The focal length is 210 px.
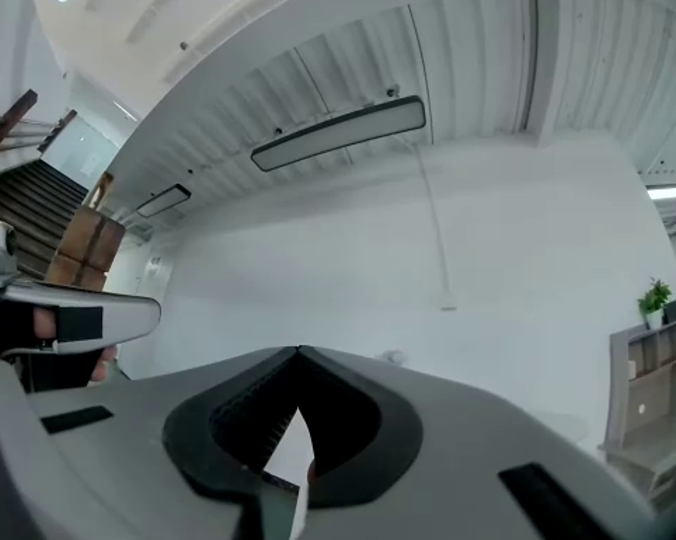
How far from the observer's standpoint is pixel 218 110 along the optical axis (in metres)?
1.225

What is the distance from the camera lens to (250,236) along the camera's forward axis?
196.6 cm

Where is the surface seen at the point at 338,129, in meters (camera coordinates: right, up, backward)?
(0.031, 0.840, -1.117)

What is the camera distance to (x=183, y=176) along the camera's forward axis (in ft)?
6.246

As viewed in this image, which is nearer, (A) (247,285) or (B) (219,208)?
(A) (247,285)

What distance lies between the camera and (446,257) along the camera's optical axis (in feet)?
4.188

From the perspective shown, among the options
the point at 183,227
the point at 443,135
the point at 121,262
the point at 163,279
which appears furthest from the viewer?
the point at 121,262

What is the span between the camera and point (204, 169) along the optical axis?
183.3 cm

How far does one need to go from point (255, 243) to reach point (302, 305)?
32.67 inches

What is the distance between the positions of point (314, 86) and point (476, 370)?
6.502 feet

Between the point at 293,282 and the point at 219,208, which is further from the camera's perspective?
the point at 219,208

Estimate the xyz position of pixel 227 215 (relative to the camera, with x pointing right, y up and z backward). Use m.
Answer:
(-1.319, 0.648, -2.258)

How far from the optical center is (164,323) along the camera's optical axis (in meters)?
2.001

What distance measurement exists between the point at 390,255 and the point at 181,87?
178.9cm

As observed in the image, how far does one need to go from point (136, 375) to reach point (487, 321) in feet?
11.838

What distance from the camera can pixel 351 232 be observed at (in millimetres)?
1579

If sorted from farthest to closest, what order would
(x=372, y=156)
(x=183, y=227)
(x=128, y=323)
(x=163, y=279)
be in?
(x=183, y=227)
(x=163, y=279)
(x=372, y=156)
(x=128, y=323)

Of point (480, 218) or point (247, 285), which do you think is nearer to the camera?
point (480, 218)

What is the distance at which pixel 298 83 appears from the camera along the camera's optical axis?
3.619 feet

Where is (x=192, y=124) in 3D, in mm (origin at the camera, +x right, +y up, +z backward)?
(-1240, 1275, -1305)

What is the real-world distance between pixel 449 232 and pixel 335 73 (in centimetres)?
127.6

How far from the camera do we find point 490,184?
4.298 feet

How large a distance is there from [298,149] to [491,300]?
4.938ft
